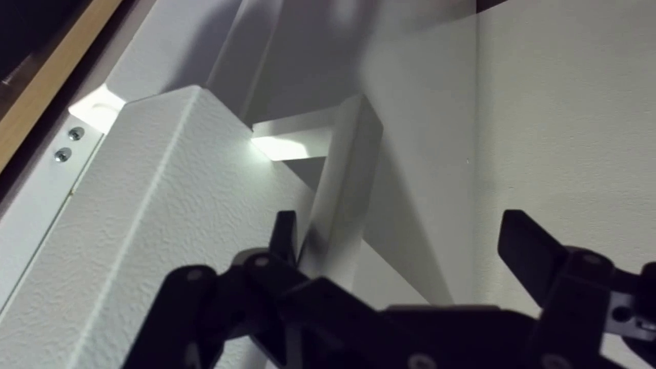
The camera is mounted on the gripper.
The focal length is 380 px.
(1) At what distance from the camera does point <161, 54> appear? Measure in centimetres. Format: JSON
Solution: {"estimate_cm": 28.6}
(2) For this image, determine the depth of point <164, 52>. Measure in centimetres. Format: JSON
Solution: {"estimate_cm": 28.9}
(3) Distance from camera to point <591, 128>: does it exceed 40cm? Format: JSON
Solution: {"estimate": true}
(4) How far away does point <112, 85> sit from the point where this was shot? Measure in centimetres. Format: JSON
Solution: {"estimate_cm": 25.4}
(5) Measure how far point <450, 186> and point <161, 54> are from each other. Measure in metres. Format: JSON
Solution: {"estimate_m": 0.655}
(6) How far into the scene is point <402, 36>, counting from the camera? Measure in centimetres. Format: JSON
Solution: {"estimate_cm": 70.9}
